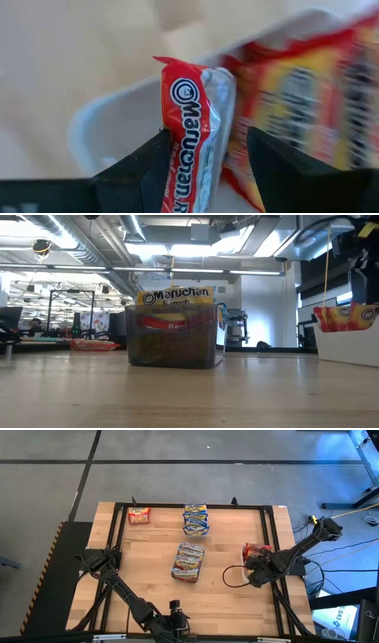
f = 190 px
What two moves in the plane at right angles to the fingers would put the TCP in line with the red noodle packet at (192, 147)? left by 0.9 centimetres, then down by 0.0 centimetres
